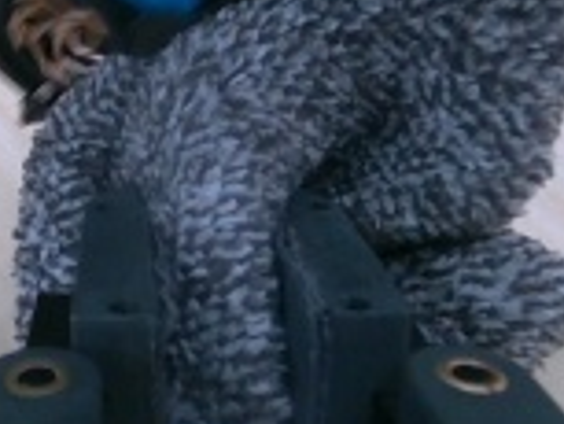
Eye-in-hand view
Is there a grey cloth in view? (yes/no)
Yes.
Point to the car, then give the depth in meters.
Not in frame.
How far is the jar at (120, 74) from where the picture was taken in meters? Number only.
Not in the image.
